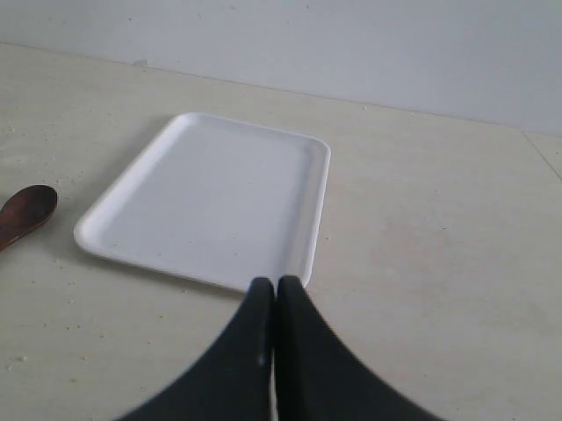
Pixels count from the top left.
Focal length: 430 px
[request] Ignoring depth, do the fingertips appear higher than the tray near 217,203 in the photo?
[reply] No.
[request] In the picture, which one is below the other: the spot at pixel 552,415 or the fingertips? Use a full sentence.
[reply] The spot at pixel 552,415 appears below the fingertips in the picture.
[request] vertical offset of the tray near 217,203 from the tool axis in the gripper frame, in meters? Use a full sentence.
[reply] The gripper's vertical error to the tray near 217,203, expressed in its own frame, is 0.085 m down.
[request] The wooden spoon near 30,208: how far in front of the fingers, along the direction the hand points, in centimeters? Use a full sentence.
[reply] Measured along the approach axis, the fingertips are short of the wooden spoon near 30,208 by 24.3 cm.
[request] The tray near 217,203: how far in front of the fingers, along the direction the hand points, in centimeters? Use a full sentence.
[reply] Measured along the approach axis, the fingertips are short of the tray near 217,203 by 28.8 cm.
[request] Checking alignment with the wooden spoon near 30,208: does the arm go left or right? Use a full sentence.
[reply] The side of the gripper that the wooden spoon near 30,208 is on is the left.
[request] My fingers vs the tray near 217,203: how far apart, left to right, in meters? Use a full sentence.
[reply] The horizontal offset in the image from the tool tip to the tray near 217,203 is 0.056 m left.
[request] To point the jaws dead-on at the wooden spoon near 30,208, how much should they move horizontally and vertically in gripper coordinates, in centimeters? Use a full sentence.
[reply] To center the wooden spoon near 30,208 on the tool axis, the gripper moves 20.8 cm left and 7.0 cm down.
